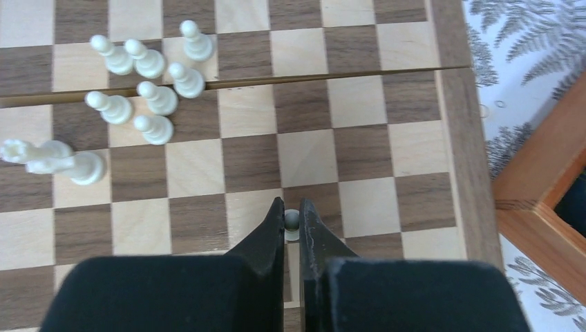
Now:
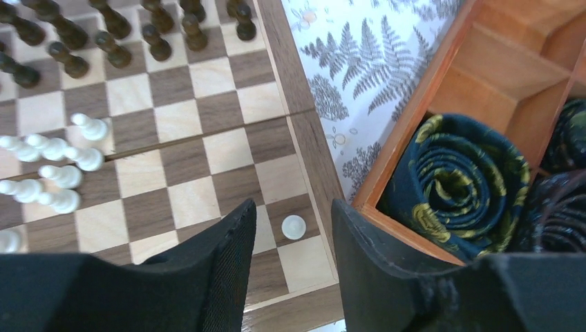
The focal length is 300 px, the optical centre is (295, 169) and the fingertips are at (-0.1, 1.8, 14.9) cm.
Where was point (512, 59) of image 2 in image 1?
out of view
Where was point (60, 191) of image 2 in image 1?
[154, 117]
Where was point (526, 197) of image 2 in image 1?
out of view
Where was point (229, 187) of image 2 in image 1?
[353, 147]
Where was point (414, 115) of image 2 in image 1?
out of view
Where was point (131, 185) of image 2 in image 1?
[234, 123]
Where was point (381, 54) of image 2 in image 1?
[554, 9]
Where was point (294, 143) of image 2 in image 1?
[440, 106]
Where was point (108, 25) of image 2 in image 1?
out of view
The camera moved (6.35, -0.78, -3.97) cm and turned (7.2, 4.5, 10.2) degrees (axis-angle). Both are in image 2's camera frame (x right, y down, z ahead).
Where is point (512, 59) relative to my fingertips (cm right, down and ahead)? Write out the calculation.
Same point in image 1: out of view, so can't triangulate
Estimated depth ≈ 23.2 cm
Right of the camera ≈ 17.0 cm
Down from the camera ≈ -8.7 cm
From the fingertips = (right, down, depth) - fingertips = (17.0, -8.7, 23.2) - (-0.1, 1.8, 14.9) = (17.1, -10.5, 8.3) cm
If I closed now, would that point be between the fingertips? no
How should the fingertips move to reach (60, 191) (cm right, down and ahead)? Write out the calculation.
Same point in image 1: (154, 117)
Lens distortion: small
Corrected for the turn = (154, 117) rotated by (-7.2, -4.5, -10.2) degrees = (122, 182)
Shift in x = 122 - 60 = 62 px
Pixels from centre = 122 - 295 = -173 px
Depth = (focal length × move right - pixels from centre × move ahead) / shift = (300 × 6.35 - (-173) × (-3.97)) / 62 = (1905 - 686.81) / 62 = 1218.19 / 62 = 19.6 cm
Right of the camera ≈ -15.6 cm
Down from the camera ≈ 1.5 cm
From the fingertips = (right, down, depth) - fingertips = (-15.6, 1.5, 19.6) - (-0.1, 1.8, 14.9) = (-15.5, -0.3, 4.7) cm
If I closed now, would that point be between the fingertips? no
